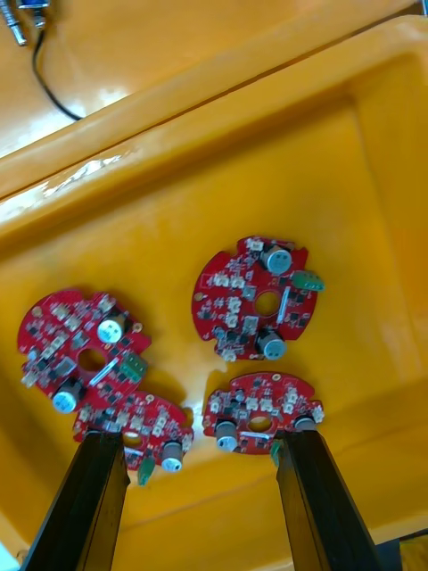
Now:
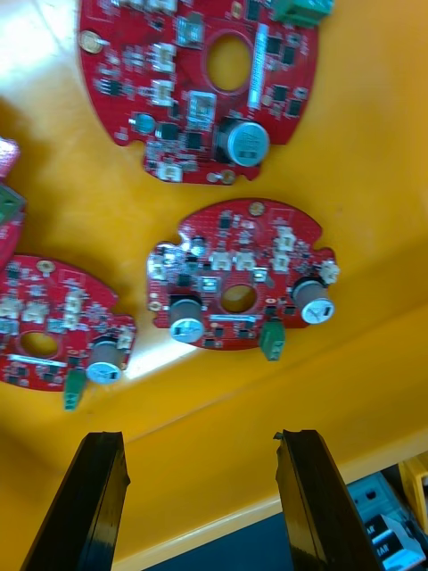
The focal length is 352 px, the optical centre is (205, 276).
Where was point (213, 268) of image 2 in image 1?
[247, 407]
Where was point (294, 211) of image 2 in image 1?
[298, 380]
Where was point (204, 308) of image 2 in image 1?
[237, 427]
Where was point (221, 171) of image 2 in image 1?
[257, 354]
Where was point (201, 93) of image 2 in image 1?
[250, 317]
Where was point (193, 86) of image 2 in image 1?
[247, 314]
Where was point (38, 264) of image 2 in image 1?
[146, 397]
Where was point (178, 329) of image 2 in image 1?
[222, 442]
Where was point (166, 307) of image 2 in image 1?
[213, 424]
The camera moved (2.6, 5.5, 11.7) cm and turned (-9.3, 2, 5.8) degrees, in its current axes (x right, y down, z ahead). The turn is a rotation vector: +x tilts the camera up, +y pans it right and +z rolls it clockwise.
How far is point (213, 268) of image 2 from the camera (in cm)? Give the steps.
Match in image 1: (247, 407)
Lens distortion: small
With the camera's turn undone = (247, 407) rotated by (9.3, -2, -5.8) degrees = (243, 341)
Shift in y = 341 - 268 = 73 px
Pixels from centre = 341 - 276 = 65 px
Depth = (focal length * move down - pixels from centre * move ahead) / shift = (352 * 5.5 - 65 * 11.7) / 73 = (1936 - 760.5) / 73 = 1175.5 / 73 = 16.1 cm
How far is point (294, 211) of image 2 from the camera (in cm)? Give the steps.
Match in image 1: (298, 380)
Lens distortion: small
With the camera's turn undone = (298, 380) rotated by (9.3, -2, -5.8) degrees = (289, 311)
Shift in y = 311 - 211 = 100 px
Pixels from centre = 311 - 276 = 35 px
Depth = (focal length * move down - pixels from centre * move ahead) / shift = (352 * 5.5 - 35 * 11.7) / 100 = (1936 - 409.5) / 100 = 1526.5 / 100 = 15.3 cm
